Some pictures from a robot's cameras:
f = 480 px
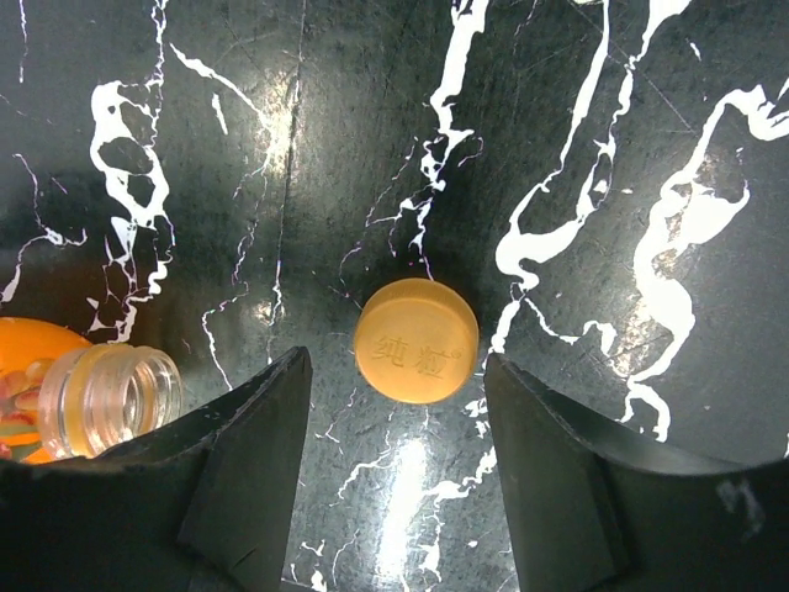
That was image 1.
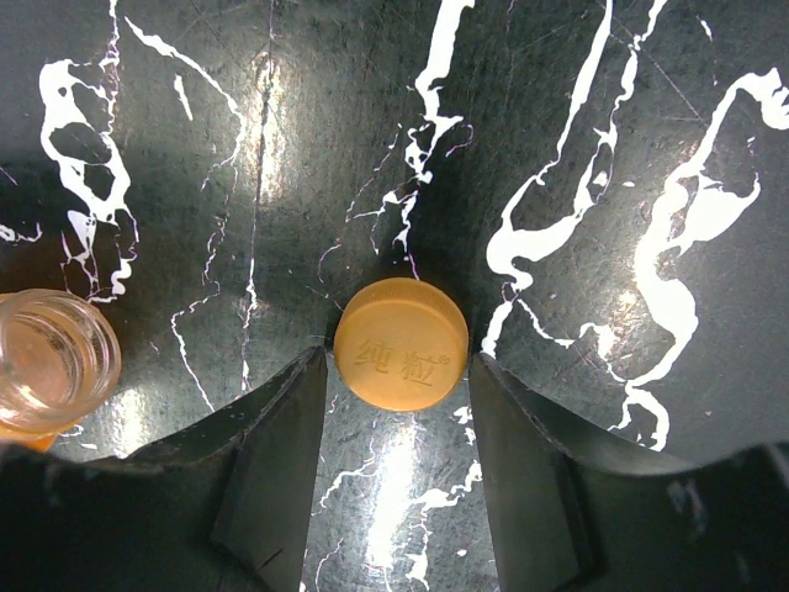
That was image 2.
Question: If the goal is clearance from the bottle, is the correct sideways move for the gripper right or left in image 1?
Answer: right

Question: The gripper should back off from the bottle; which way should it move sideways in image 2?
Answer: right

